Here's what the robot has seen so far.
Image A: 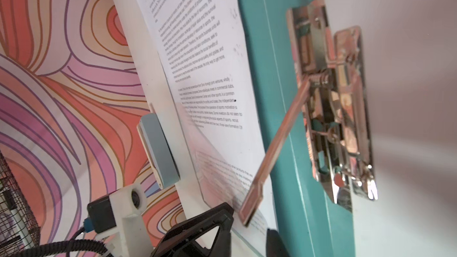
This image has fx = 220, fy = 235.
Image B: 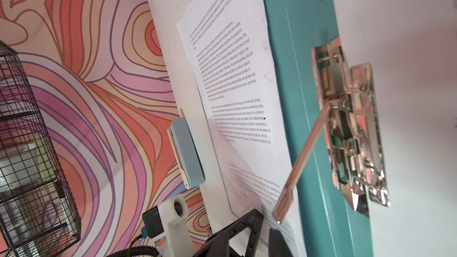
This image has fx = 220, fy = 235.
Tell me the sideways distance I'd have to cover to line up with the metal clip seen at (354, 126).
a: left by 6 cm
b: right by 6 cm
b: right by 6 cm
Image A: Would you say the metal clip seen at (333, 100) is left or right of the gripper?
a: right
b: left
a: right
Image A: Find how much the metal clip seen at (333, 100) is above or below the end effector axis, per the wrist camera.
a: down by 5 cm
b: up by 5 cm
b: up by 5 cm
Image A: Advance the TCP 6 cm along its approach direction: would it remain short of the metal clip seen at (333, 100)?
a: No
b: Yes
a: No
